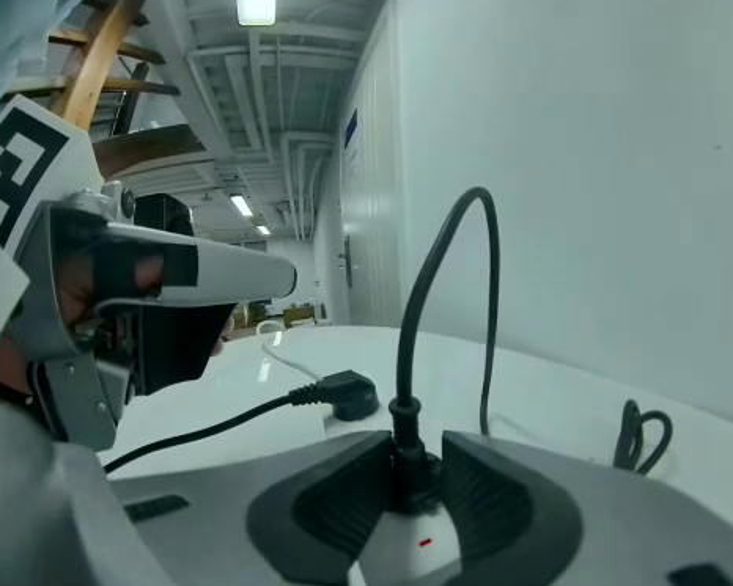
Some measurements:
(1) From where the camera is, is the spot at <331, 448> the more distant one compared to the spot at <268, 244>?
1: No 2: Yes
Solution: 1
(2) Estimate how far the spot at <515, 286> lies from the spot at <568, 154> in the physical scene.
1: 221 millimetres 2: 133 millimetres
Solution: 1
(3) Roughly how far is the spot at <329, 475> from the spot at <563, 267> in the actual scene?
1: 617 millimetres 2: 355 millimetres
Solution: 2
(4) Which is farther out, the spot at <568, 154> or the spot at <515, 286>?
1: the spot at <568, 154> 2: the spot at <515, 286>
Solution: 2
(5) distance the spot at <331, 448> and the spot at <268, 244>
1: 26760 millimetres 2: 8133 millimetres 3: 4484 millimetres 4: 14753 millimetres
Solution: 3
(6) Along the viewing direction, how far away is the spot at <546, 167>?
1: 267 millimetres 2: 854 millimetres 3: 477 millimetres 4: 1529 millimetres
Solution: 1
